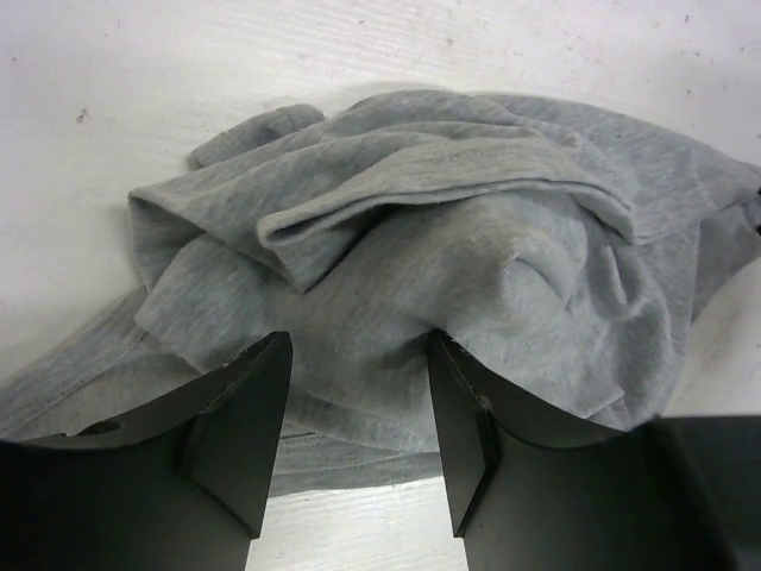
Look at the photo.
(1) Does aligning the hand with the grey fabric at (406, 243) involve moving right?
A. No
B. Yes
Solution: B.
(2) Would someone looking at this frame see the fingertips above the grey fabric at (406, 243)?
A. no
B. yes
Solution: A.
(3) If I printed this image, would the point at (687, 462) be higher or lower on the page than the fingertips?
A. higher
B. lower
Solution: B.
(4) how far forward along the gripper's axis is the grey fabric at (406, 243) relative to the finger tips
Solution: 14 mm
